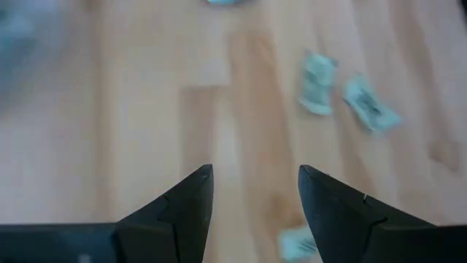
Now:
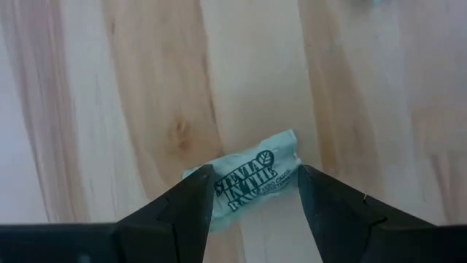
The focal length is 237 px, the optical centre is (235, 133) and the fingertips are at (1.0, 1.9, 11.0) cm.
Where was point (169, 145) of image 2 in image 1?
[271, 212]
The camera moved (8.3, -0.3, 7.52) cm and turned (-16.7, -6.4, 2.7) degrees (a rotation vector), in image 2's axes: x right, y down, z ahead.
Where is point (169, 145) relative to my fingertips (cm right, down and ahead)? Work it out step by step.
Same point in image 1: (271, 212)
Lens distortion: small
With the camera's turn undone = (271, 212) rotated by (16.7, 6.4, -2.7) degrees = (298, 139)
Parallax in x = 298 - 169 = 129 px
Pixels from centre = 298 - 235 = 63 px
Depth = (focal length * move right - pixels from centre * move ahead) / parallax = (237 * 8.3 - 63 * 7.52) / 129 = (1967.1 - 473.76) / 129 = 1493.34 / 129 = 11.6 cm
Right of the camera = (x - centre x) * depth / focal length = (169 - 235) * 11.6 / 237 = -3.2 cm
Down from the camera = (y - centre y) * depth / focal length = (145 - 133) * 11.6 / 237 = 0.6 cm
From the fingertips = (right, down, depth) - fingertips = (-3.2, 0.6, 11.6) - (1.0, 1.9, 11.0) = (-4.2, -1.3, 0.6) cm
Is that point where the fingertips would close? maybe
